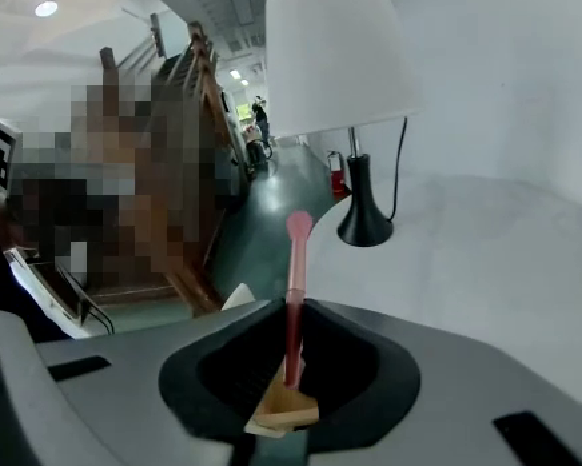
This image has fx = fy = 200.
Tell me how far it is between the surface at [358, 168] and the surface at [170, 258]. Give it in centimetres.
It comes to 101.2 centimetres.
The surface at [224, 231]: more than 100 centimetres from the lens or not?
yes
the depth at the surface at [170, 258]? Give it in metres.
0.953 metres or so.
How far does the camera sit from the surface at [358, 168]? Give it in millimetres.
Depth: 277 millimetres.
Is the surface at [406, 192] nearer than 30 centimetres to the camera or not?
no
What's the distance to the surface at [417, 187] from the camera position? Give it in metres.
That's 0.413 metres.
